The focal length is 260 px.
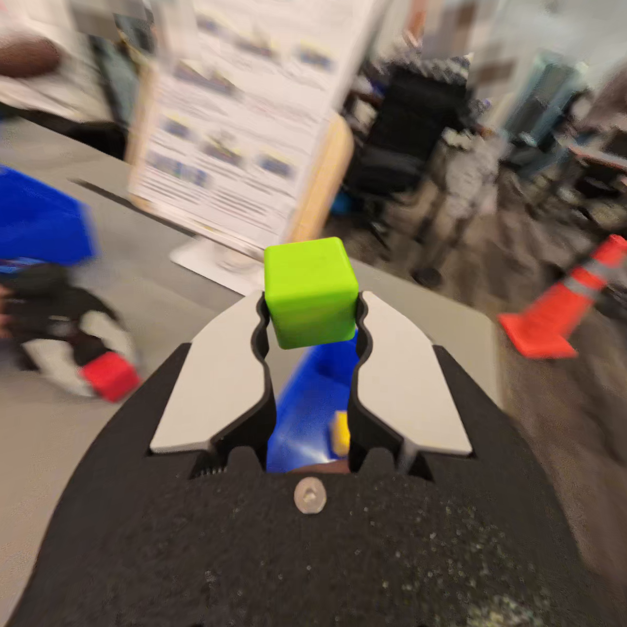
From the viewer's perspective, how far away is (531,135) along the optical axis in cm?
131.3

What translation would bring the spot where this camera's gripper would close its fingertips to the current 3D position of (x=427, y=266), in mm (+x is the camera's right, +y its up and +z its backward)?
(880, 350, -1889)

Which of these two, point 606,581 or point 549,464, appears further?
point 549,464

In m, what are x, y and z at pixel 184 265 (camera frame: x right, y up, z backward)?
(-0.267, 0.099, -0.543)

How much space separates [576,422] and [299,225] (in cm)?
179.5

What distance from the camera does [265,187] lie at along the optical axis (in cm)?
40.0

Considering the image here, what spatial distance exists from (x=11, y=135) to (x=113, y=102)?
1.711 ft

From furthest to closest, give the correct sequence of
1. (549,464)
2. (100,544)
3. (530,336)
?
(530,336), (549,464), (100,544)

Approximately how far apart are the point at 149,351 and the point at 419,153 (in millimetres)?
1761

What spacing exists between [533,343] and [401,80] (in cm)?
162.5

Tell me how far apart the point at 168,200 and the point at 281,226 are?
20.2 cm

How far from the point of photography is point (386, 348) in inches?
3.53

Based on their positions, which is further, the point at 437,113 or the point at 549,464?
the point at 437,113

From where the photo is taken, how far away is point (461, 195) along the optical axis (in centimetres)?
199.5

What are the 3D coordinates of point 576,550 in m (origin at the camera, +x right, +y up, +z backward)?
(0.046, -0.041, -0.046)

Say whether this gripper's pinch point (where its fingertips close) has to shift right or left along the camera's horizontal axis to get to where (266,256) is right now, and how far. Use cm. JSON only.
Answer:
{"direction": "left", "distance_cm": 2.2}

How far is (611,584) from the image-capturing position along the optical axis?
914 mm

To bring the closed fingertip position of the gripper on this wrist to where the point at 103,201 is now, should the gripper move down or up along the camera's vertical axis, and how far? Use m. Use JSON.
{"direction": "up", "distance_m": 0.266}

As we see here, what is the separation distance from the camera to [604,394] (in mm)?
1508

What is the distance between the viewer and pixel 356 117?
1641mm

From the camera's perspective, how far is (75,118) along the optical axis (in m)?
1.05

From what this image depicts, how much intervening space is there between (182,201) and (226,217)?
83 millimetres

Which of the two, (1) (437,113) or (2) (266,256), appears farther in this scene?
(1) (437,113)

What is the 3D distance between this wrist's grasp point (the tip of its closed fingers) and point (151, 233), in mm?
608

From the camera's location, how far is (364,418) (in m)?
0.07

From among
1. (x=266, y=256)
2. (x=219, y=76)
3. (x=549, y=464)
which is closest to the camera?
(x=266, y=256)

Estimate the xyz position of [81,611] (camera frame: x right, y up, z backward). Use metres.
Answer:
(-0.033, -0.042, -0.037)
